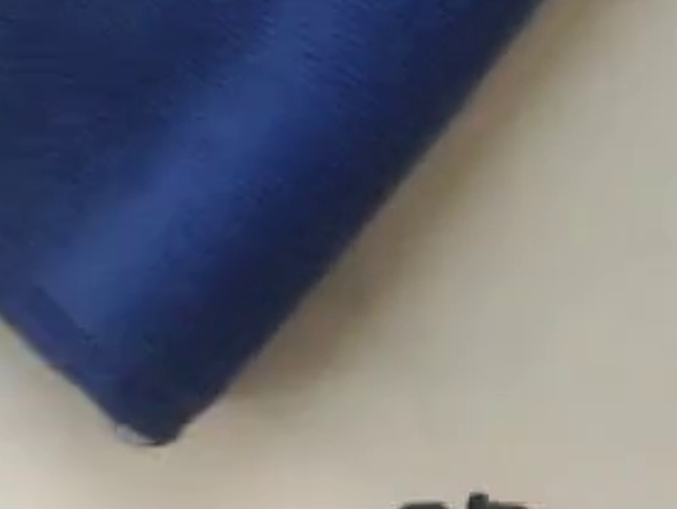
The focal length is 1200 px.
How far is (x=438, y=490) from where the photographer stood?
15.9cm

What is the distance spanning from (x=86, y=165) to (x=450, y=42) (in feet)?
0.151

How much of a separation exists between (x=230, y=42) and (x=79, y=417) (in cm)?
5.3

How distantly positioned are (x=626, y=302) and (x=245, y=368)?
0.051 metres

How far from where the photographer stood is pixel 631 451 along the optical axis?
0.159 metres

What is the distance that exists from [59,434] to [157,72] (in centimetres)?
4.9

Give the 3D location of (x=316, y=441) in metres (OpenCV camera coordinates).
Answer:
(-0.003, 0.025, 0.159)

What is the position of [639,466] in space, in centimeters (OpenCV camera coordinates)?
(4.0, 2.8, 15.9)

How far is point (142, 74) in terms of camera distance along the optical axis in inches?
5.85

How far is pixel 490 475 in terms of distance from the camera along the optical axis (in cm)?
15.9

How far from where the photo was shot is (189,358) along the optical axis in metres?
0.141

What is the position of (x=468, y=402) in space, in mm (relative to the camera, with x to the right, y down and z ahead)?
(17, 20, 159)

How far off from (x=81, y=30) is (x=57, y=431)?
0.052 metres

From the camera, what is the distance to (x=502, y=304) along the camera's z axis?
6.22 inches

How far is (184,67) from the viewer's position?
0.148 metres

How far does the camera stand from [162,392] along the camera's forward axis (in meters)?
0.140

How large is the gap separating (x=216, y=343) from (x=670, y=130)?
0.216 ft

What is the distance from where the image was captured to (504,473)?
159mm
